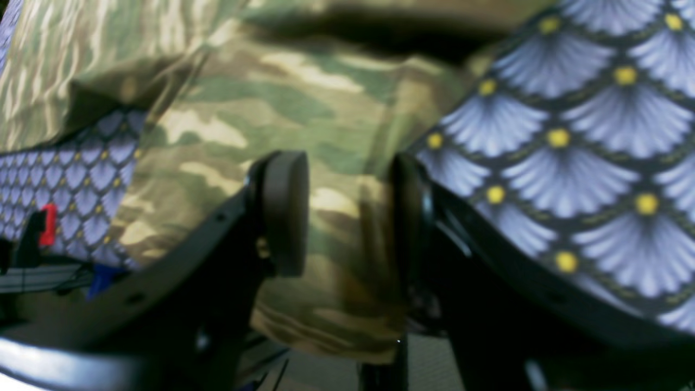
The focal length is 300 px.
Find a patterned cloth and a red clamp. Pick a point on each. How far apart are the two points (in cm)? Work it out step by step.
Patterned cloth: at (561, 148), depth: about 9.2 cm
Red clamp: at (46, 239), depth: about 24.6 cm
Offset across the image: about 32.3 cm
Depth offset = 24.6 - 9.2 = 15.4 cm
Distance = sqrt(offset across the image^2 + depth offset^2) = sqrt(32.3^2 + 15.4^2) = 35.8 cm
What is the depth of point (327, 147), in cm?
12.8
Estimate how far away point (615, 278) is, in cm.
8.3
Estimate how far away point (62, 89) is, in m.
0.27
